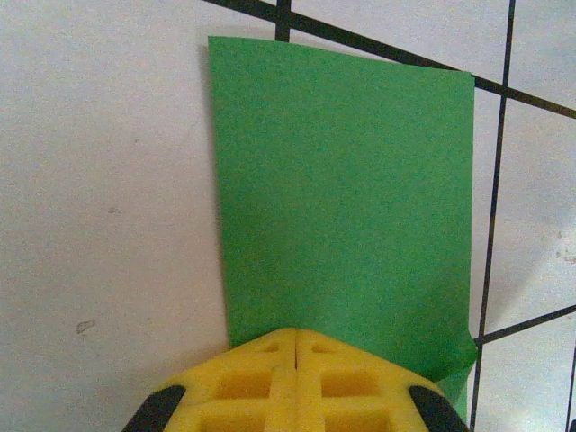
The sideways correction needed to align the end effector with the flat paper at pixel (x=342, y=189) is 1.4 cm to the right.
The axial distance from the jaws to the flat paper at pixel (x=342, y=189) is 2.3 cm.
